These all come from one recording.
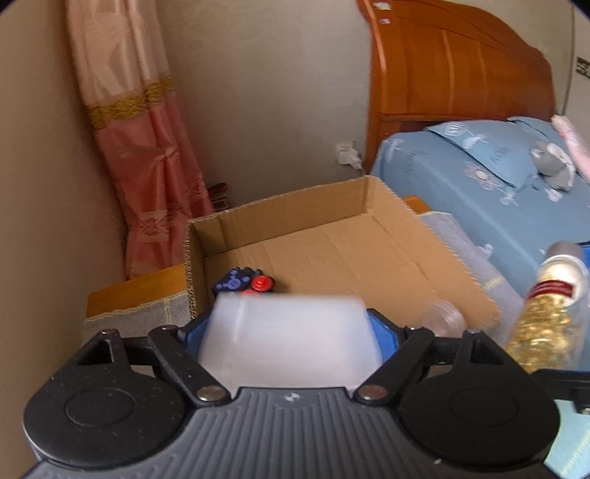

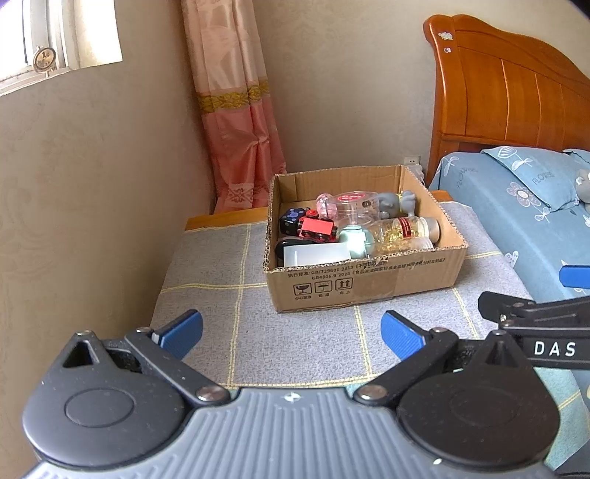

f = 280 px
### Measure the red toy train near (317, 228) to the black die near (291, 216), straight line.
2.8 inches

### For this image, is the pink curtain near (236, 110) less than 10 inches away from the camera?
No

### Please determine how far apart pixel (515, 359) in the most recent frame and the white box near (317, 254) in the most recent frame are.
11.0 inches

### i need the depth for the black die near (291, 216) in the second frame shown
16.7 inches

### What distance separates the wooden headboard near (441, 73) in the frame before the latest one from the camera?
31.8 inches

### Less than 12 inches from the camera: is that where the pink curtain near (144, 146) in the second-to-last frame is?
No

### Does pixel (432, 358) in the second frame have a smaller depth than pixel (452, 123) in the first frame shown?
Yes

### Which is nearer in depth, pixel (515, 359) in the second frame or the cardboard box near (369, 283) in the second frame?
Pixel (515, 359) in the second frame

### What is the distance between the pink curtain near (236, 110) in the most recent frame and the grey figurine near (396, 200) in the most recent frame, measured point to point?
22.0 inches

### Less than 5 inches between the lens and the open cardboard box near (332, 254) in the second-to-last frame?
No

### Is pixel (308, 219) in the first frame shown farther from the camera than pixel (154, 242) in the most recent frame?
No

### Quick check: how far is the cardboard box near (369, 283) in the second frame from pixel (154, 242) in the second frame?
16.4 inches

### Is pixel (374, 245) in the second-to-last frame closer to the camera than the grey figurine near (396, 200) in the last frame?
Yes

